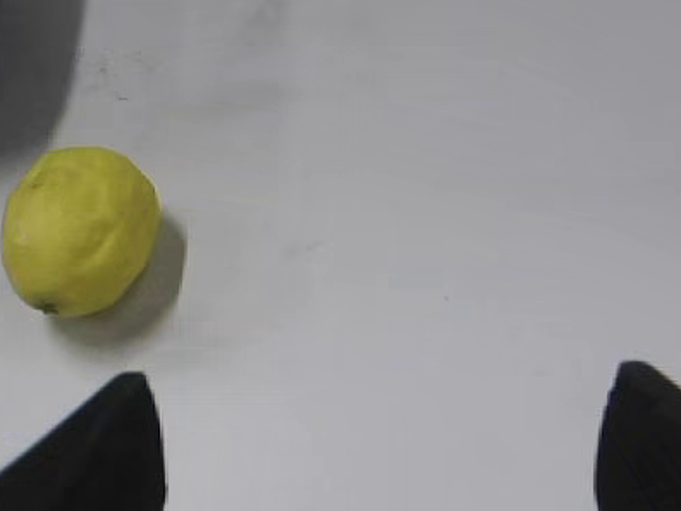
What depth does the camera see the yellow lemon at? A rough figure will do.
0.38 m
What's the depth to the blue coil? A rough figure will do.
I can't see the blue coil here.
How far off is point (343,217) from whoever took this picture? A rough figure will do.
0.44 m
